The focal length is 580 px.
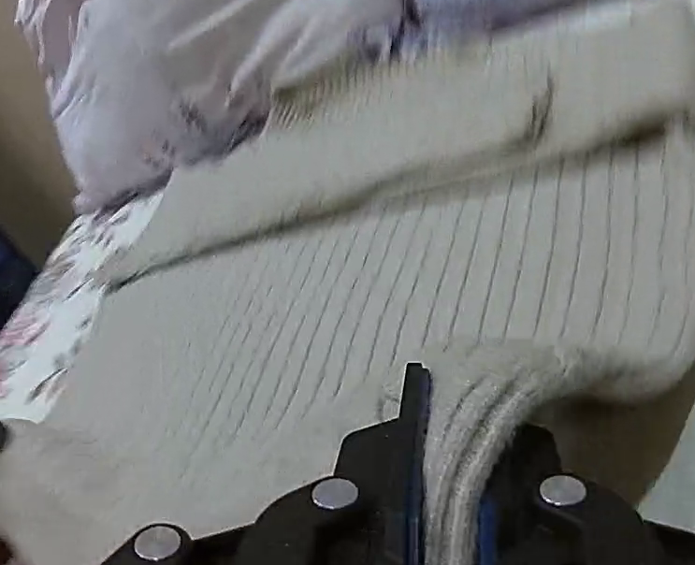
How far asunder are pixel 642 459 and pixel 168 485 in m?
0.232

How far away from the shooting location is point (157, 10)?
1.683ft

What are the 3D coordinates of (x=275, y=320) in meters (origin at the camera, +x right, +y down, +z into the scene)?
(-0.043, 0.022, 0.341)

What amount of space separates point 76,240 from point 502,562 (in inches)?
32.98

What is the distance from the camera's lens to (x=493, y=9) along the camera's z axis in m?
0.448

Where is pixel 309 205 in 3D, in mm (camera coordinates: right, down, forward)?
(-27, -53, 402)

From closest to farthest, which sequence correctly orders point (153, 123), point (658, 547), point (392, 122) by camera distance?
point (658, 547)
point (392, 122)
point (153, 123)

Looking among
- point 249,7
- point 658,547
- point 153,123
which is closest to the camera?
point 658,547

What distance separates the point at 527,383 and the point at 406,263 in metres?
0.197

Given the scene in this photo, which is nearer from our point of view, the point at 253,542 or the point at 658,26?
the point at 253,542

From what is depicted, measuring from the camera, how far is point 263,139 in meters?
0.556

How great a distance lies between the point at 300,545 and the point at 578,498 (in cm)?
4.1

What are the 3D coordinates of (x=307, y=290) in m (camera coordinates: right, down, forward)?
(-0.024, 0.005, 0.343)

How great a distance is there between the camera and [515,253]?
10.14 inches

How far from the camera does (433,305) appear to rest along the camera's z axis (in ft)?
0.885

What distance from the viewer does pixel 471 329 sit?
242mm

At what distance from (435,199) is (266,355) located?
132 millimetres

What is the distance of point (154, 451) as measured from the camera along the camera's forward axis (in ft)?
1.047

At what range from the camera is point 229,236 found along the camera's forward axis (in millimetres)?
444

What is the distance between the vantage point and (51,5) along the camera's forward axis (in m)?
0.575

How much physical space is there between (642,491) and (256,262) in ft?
0.983

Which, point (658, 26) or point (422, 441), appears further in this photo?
point (658, 26)
